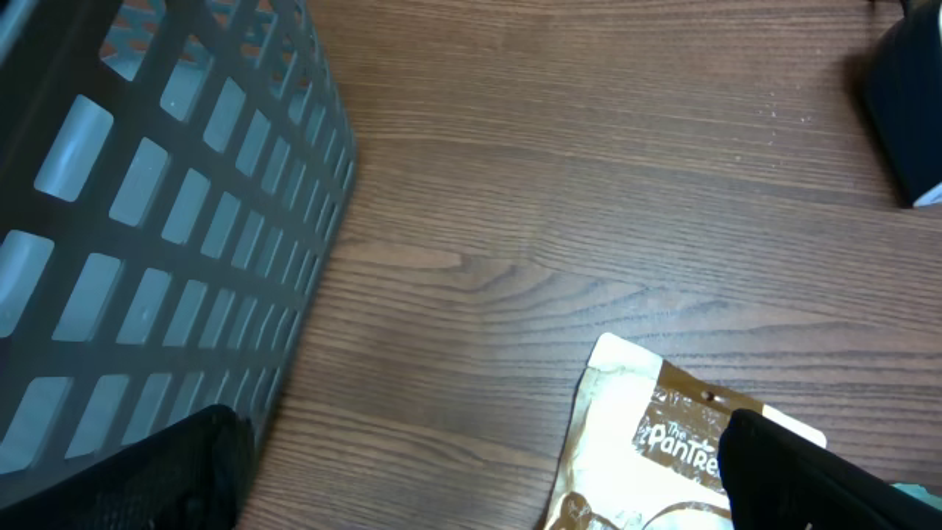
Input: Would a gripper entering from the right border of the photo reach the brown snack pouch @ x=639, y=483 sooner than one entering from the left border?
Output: yes
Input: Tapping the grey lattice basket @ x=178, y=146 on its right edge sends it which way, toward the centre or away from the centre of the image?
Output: away from the centre
